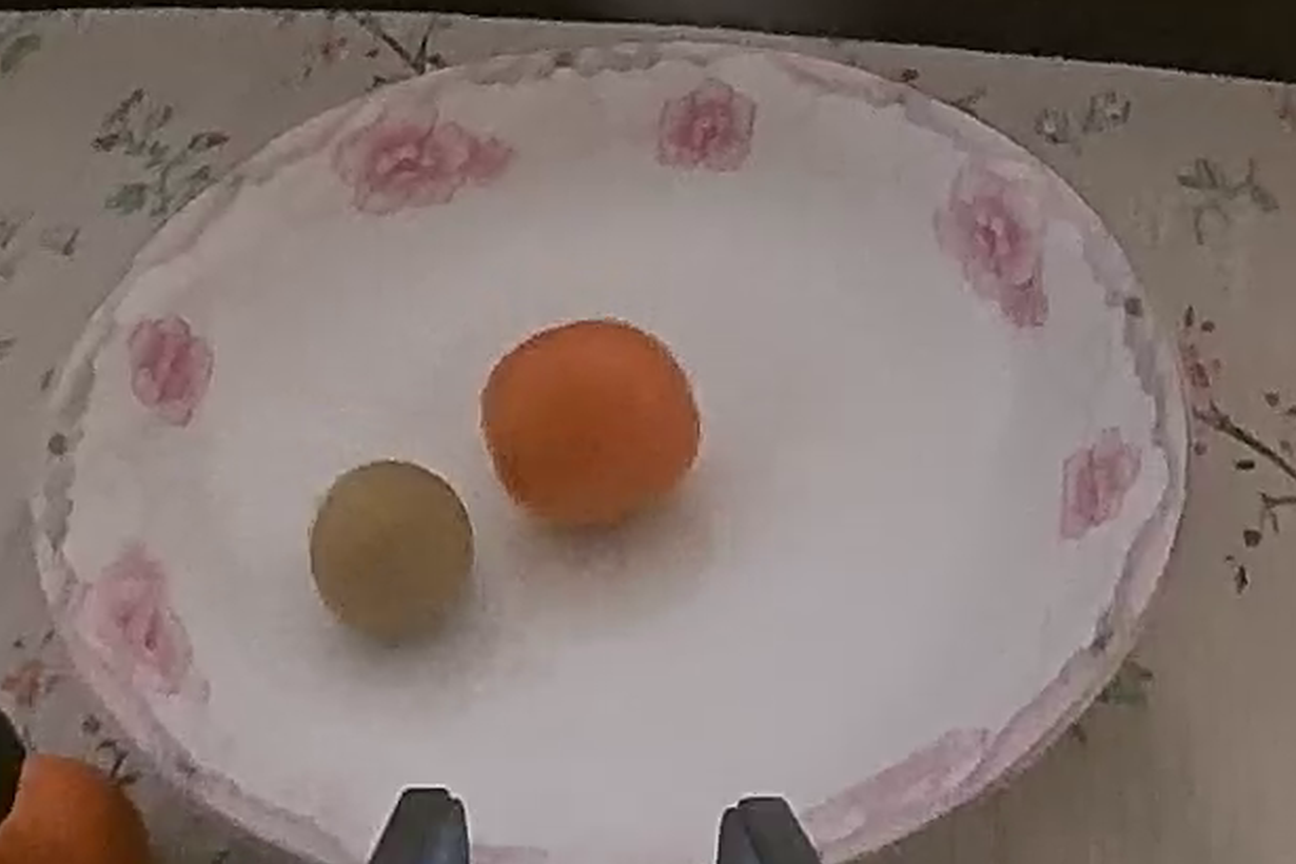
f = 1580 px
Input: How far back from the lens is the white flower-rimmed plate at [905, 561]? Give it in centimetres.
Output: 24.8 cm.
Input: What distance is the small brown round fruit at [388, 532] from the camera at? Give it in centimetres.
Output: 23.3 cm.
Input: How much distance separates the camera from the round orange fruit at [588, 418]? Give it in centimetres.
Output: 24.2 cm.
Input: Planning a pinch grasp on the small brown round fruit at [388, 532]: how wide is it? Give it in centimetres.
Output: 2.4 cm.
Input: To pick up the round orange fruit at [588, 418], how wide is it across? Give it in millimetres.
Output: 33 mm.
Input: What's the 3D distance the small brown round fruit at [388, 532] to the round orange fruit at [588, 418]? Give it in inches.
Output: 1.4 in.
